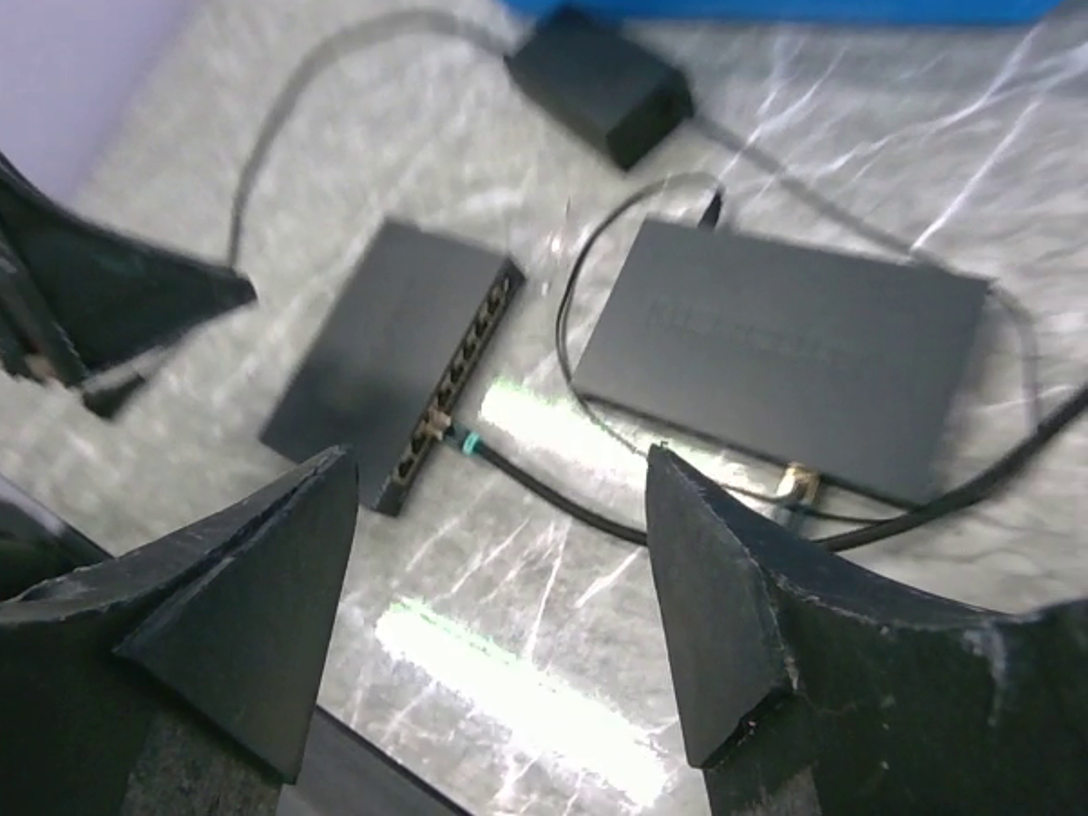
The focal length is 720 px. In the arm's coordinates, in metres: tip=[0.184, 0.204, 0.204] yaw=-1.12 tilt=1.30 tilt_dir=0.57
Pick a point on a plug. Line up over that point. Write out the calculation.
Plug: at (607, 87)
Spot straight below the gripper: (702, 578)
Error right in the image ≈ -0.019 m
Error up in the image ≈ 0.260 m
Image right, in the arm's axes = (cos(yaw), sin(yaw)) = (cos(-1.12), sin(-1.12)) = (0.436, -0.900)
Image up, in the arm's axes = (-sin(yaw), cos(yaw)) = (0.900, 0.436)
Move = error right × image right + error up × image up = -0.019 × (0.436, -0.900) + 0.260 × (0.900, 0.436) = (0.226, 0.130) m
Goal = tip + move = (0.184, 0.204) + (0.226, 0.130) = (0.410, 0.334) m
Distance to move = √(0.226² + 0.130²) = 0.261 m
Lined up before moving (within 0.02 m)? 0.261 ≥ 0.02, so no
